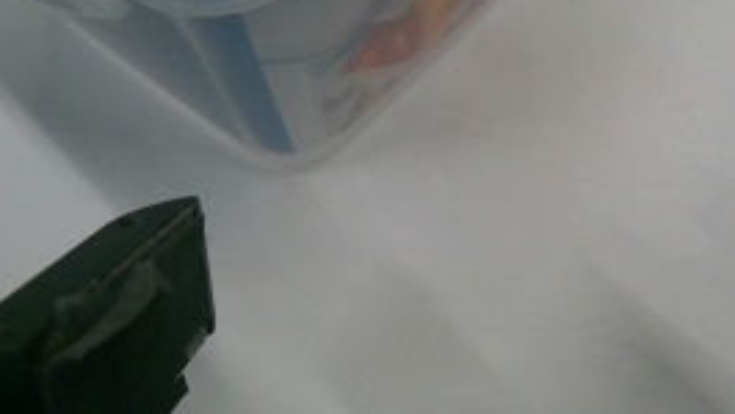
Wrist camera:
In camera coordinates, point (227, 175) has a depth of 15 cm.
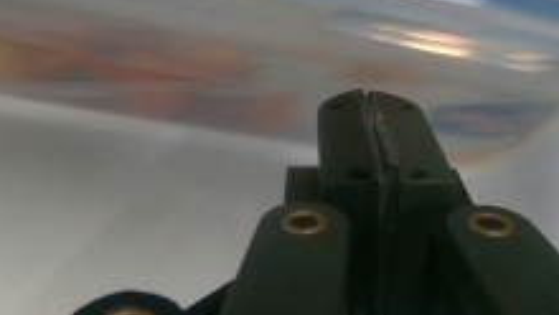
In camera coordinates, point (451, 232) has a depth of 8 cm.
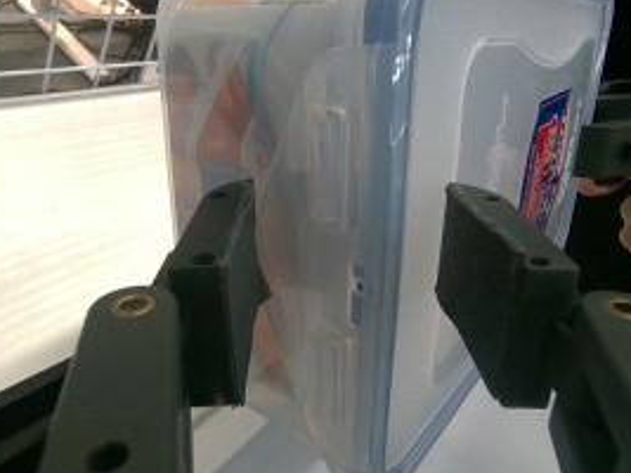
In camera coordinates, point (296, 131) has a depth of 13 cm.
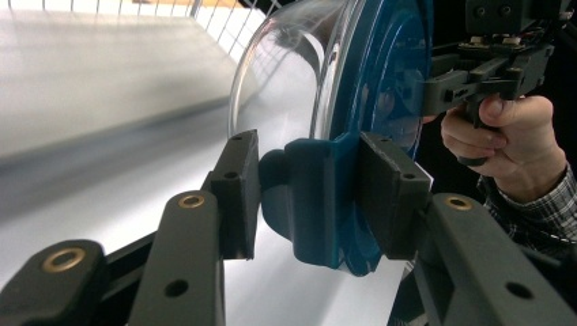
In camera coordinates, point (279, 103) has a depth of 14 cm.
